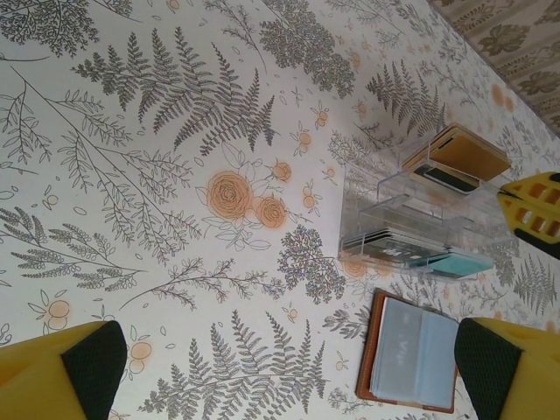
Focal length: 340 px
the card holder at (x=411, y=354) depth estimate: 14.1in
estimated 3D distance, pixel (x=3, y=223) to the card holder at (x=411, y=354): 14.6in
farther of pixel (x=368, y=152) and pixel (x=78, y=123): Pixel (x=368, y=152)
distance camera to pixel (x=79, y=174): 8.7in
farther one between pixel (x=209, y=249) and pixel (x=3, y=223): Pixel (x=209, y=249)
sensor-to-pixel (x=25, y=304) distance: 7.8in
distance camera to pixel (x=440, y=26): 19.5in
